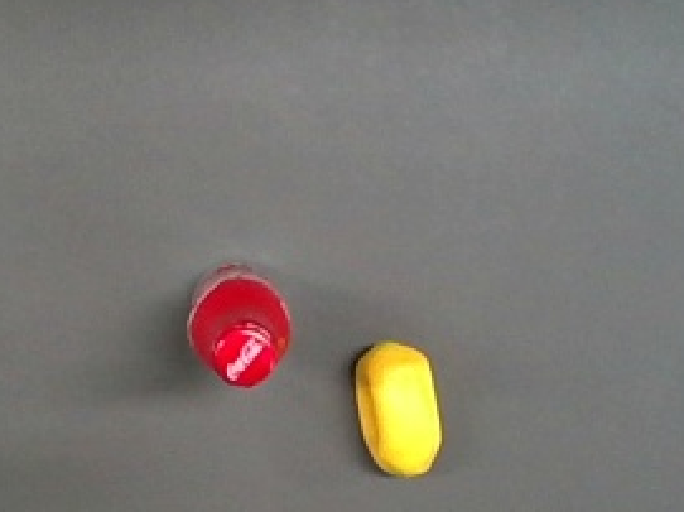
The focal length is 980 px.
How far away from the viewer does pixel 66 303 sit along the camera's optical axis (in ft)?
1.91

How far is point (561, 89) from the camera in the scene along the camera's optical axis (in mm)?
618

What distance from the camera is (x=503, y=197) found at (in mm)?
618

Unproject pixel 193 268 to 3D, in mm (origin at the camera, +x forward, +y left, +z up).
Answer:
(592, 92, -8)

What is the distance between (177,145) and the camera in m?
0.58

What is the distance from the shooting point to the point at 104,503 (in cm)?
59.5

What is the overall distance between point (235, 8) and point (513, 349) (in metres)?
0.27

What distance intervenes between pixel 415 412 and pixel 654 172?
0.694 ft

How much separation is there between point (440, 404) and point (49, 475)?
0.25 meters

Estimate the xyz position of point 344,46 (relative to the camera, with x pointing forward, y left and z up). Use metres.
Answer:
(0.596, 0.001, 0.124)

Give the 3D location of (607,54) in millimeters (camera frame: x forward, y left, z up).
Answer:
(621, -155, 119)

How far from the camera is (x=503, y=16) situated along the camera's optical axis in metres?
0.61

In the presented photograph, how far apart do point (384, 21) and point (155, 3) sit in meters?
0.14

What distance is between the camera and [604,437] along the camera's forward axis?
0.64m

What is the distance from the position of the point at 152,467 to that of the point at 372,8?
311mm

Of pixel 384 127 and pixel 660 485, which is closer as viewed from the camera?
pixel 384 127

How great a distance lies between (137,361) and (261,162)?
0.472 ft

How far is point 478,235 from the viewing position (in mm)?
617

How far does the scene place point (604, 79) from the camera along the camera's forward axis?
62.2 cm
